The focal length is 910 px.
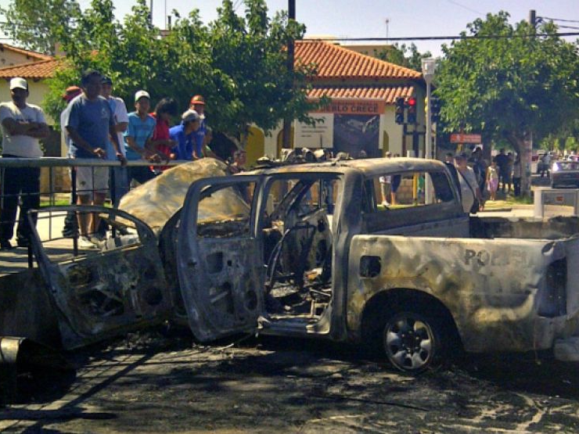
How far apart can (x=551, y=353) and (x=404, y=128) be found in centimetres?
2157

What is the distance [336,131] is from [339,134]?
221 mm

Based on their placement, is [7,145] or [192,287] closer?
[192,287]

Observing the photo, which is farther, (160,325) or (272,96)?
(272,96)

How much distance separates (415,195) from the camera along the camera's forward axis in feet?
27.3

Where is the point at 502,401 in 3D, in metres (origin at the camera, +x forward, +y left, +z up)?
(5.77, -1.35, -1.17)

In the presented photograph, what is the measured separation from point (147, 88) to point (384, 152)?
1594 cm

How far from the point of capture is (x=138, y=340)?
25.4ft

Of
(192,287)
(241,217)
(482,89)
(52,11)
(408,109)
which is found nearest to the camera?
(192,287)

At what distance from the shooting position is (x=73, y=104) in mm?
9179

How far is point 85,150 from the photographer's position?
30.3ft

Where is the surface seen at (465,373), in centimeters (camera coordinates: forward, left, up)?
(638, -123, -109)

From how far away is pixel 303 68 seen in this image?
86.5 feet

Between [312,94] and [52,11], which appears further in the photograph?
[52,11]

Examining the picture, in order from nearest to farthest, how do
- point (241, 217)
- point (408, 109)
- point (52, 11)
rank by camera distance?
point (241, 217) < point (408, 109) < point (52, 11)

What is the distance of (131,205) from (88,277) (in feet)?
4.22

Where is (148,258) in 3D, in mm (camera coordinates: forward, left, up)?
(7132, 1102, -323)

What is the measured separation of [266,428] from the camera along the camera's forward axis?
5.26 metres

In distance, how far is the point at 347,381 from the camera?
632 centimetres

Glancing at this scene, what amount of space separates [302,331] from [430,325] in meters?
1.05

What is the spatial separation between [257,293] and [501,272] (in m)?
1.99

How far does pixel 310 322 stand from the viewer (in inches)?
270

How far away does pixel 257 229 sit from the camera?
23.2ft
